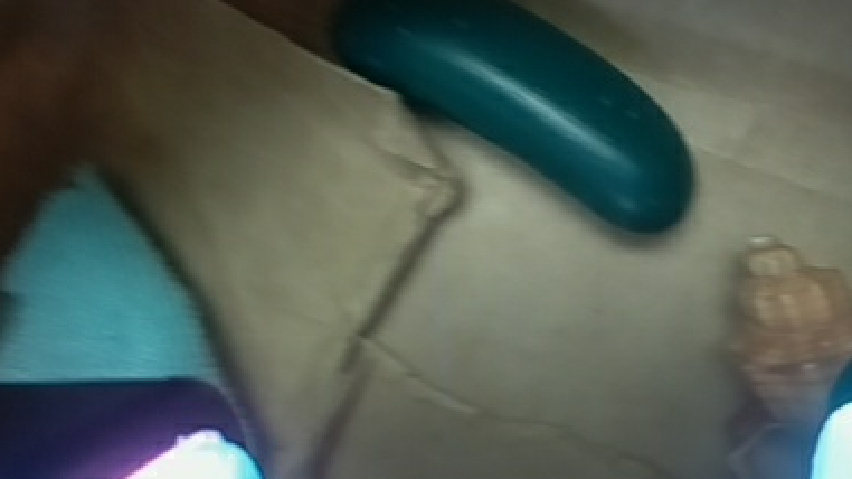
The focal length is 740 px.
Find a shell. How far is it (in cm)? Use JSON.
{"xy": [799, 316], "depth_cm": 11.1}
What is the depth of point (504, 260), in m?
0.144
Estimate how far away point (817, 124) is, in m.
0.134
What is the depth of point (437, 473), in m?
0.142
